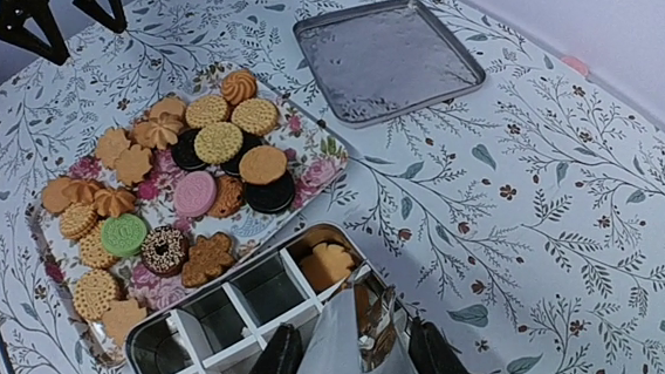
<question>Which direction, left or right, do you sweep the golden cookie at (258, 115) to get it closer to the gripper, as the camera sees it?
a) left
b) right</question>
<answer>b</answer>
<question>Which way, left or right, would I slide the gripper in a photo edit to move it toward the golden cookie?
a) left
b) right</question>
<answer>a</answer>
